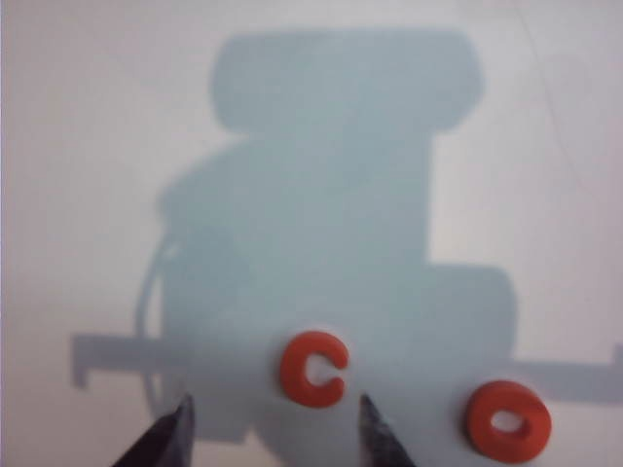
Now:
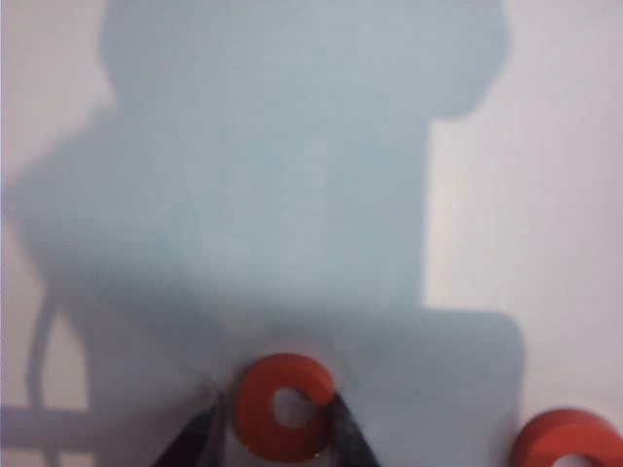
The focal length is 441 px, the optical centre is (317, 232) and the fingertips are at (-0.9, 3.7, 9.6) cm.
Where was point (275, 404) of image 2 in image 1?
[307, 366]
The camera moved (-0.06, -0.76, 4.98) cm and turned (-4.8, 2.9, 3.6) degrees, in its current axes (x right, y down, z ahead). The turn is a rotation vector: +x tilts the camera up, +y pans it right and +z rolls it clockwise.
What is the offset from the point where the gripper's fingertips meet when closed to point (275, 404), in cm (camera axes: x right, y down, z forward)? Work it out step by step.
Match in image 1: (307, 366)
Lens distortion: small
Corrected for the turn = (307, 366) rotated by (4.8, -2.9, -3.6) degrees = (292, 328)
Shift in y = 328 − 404 = -76 px
Pixels from centre = 328 − 232 = 96 px
Depth = (focal length × move down − pixels from centre × move ahead) / shift = (441 × (-0.76) − 96 × 4.98) / (-76) = (-335.16 − 478.08) / (-76) = -813.24 / (-76) = 10.7 cm
Right of the camera = (x − centre x) × depth / focal length = (275 − 317) × 10.7 / 441 = -1.0 cm
Down from the camera = (y − centre y) × depth / focal length = (404 − 232) × 10.7 / 441 = 4.2 cm
From the fingertips = (right, down, depth) − fingertips = (-1.0, 4.2, 10.7) − (-0.9, 3.7, 9.6) = (-0.1, 0.5, 1.1) cm
Would the fingertips close on that exact spot? maybe
